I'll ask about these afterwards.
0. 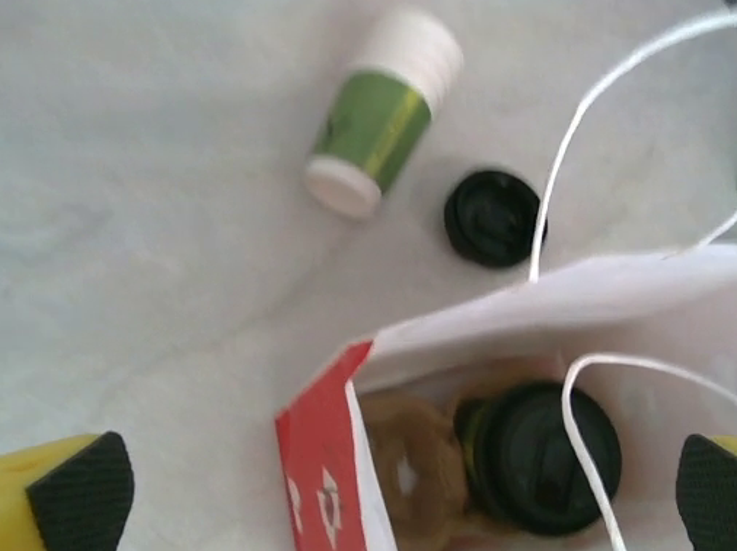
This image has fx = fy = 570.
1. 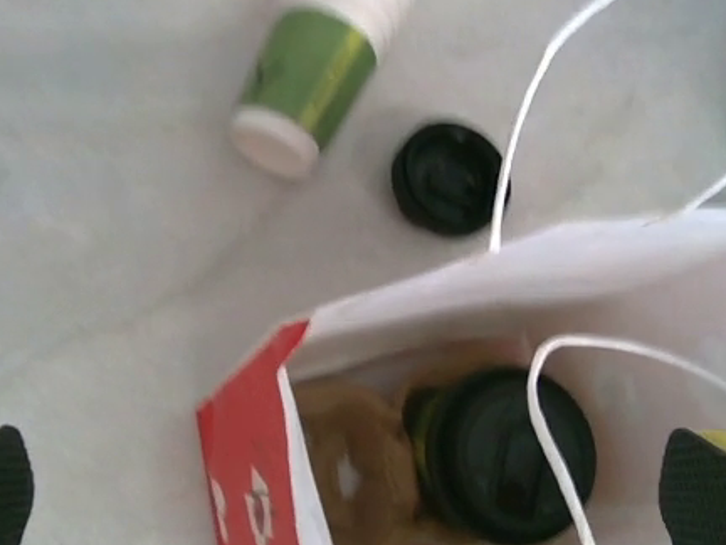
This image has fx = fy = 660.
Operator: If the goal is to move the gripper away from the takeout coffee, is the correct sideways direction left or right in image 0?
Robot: Left
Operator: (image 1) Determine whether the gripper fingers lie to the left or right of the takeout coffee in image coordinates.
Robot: Left
